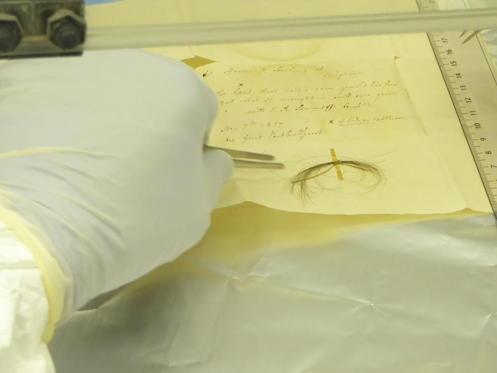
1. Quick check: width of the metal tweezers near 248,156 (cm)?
The true width of the metal tweezers near 248,156 is 1 cm.
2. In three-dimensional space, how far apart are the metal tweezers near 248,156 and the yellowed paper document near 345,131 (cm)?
As the crow flies, the metal tweezers near 248,156 to the yellowed paper document near 345,131 is 6 cm.
